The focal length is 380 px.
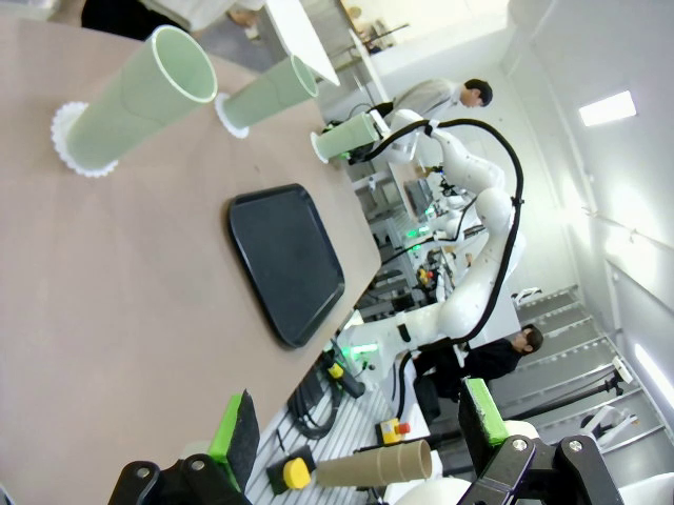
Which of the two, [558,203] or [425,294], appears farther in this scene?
[558,203]

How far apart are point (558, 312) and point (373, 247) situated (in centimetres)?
465.4

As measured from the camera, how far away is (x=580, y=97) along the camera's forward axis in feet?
9.754

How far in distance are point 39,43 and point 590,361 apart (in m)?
4.799

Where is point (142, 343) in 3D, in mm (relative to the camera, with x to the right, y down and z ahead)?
(-198, 86, 355)

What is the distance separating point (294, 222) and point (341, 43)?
3802 mm

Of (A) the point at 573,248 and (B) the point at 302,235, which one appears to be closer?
(B) the point at 302,235

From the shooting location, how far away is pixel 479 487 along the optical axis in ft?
0.229

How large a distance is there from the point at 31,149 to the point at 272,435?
0.641 metres

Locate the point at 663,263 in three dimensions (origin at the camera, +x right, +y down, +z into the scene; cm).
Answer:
(275.2, 3.1, 237.2)

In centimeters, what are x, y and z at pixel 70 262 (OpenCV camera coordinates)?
(-25.0, 0.2, 30.2)

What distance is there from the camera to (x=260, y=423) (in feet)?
1.557

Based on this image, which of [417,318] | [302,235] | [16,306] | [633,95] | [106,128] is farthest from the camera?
[633,95]

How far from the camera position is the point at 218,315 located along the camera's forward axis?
1.569 feet

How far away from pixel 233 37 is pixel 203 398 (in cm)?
349.7

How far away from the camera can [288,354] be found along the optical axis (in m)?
0.593

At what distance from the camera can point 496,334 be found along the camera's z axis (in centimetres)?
231.2

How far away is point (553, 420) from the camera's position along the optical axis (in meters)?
3.026

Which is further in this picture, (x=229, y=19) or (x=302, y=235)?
(x=229, y=19)

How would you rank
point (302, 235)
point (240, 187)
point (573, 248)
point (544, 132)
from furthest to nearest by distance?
point (573, 248), point (544, 132), point (302, 235), point (240, 187)

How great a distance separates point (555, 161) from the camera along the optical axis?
426.6 cm

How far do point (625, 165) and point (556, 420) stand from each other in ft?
7.969

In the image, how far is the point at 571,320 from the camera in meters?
4.453
